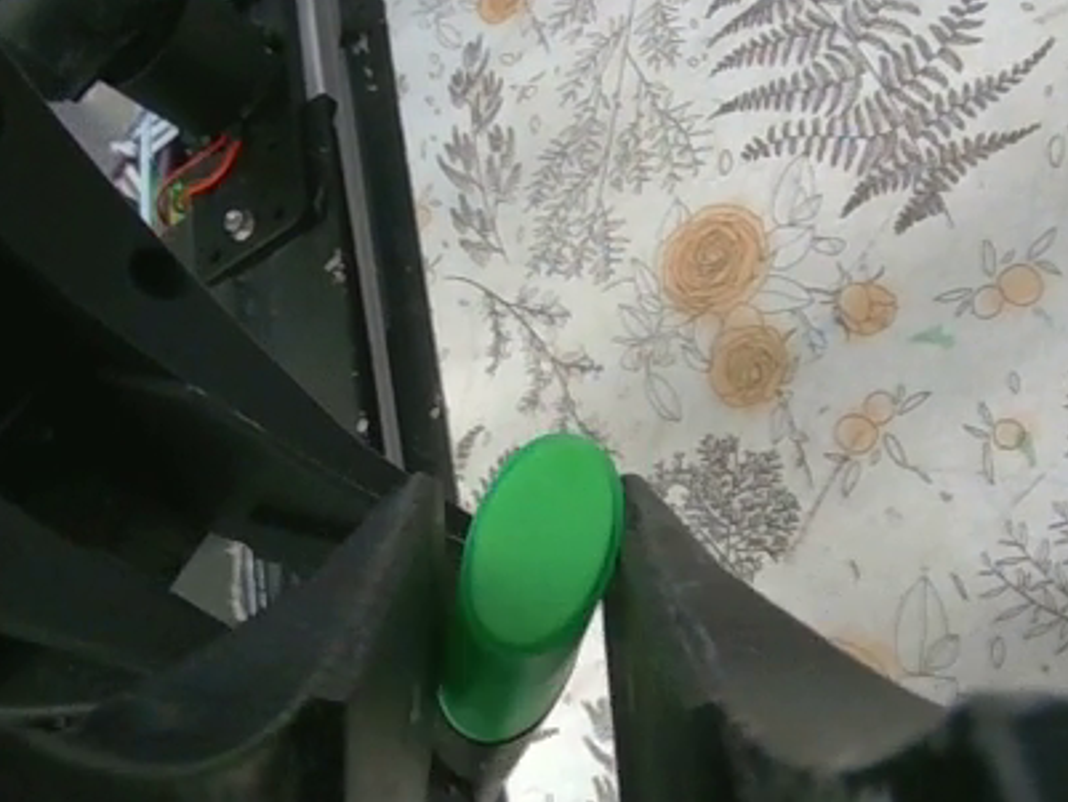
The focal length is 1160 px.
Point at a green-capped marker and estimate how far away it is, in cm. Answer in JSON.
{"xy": [547, 518], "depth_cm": 12.3}
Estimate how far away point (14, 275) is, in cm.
16.5
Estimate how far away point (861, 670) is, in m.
0.083
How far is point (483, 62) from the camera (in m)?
0.478
